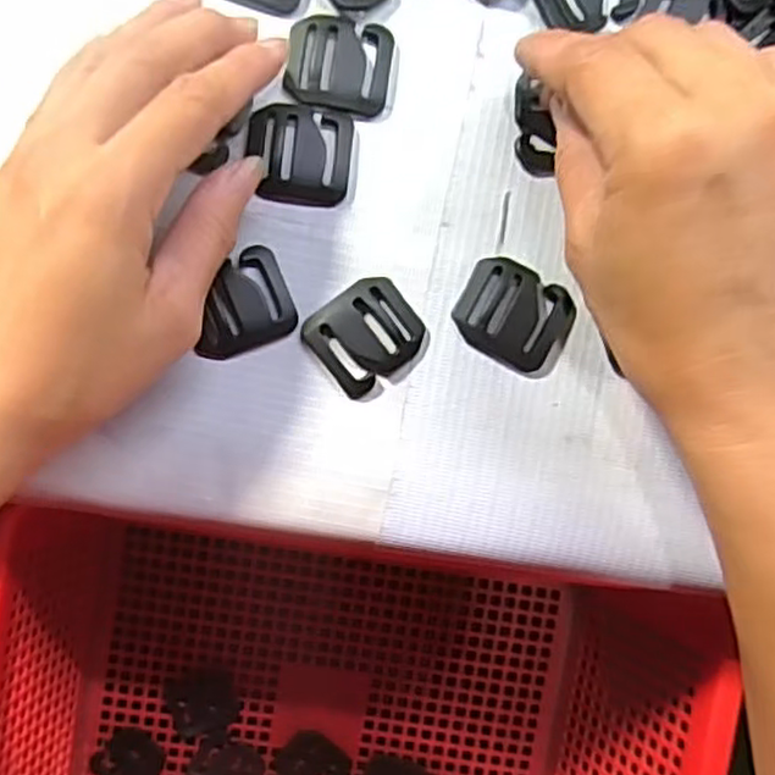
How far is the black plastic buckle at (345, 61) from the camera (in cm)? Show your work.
Edge pixels: (286, 59), (391, 77)
Actual size ≈ 3.6 cm
Apparent size = √((391 - 286)² + (77 - 59)²) = 107 px
Focal length ≈ 790 px
Distance from the camera = focal length × actual size / apparent size = 790 × 3.6 / 107 = 26.6 cm
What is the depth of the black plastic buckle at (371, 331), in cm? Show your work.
Edge pixels: (324, 369), (408, 304)
Actual size ≈ 3.5 cm
Apparent size = √((408 - 324)² + (369 - 304)²) = 106 px
Distance from the camera = focal length × actual size / apparent size = 790 × 3.5 / 106 = 26.1 cm
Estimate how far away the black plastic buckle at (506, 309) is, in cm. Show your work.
Edge pixels: (463, 288), (565, 344)
Actual size ≈ 3.9 cm
Apparent size = √((565 - 463)² + (344 - 288)²) = 116 px
Distance from the camera = focal length × actual size / apparent size = 790 × 3.9 / 116 = 26.6 cm
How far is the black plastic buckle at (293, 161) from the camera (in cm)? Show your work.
Edge pixels: (244, 153), (353, 153)
Actual size ≈ 3.6 cm
Apparent size = 353 - 244 = 109 px
Distance from the camera = focal length × actual size / apparent size = 790 × 3.6 / 109 = 26.1 cm
